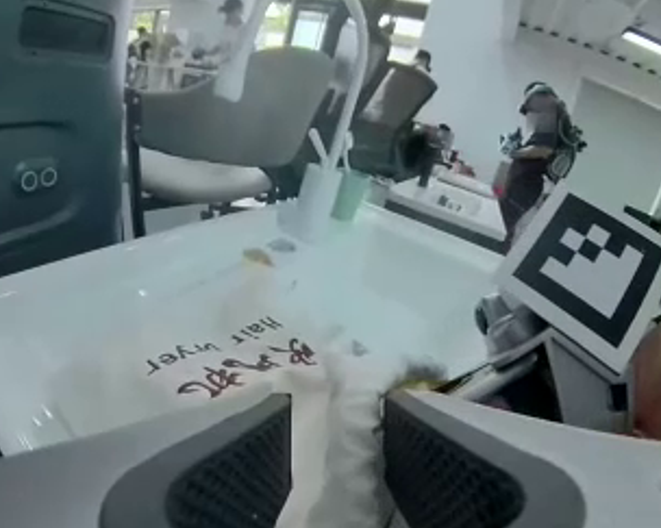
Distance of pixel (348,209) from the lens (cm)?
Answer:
approximately 64.5 cm
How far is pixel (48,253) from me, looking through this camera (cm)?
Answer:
approximately 33.8 cm
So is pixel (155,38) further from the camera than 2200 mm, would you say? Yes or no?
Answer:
yes
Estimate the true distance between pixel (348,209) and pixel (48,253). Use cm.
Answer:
approximately 50.3 cm
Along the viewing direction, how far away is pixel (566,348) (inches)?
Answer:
approximately 4.3 in
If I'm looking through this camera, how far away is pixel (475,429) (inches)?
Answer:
approximately 3.1 in
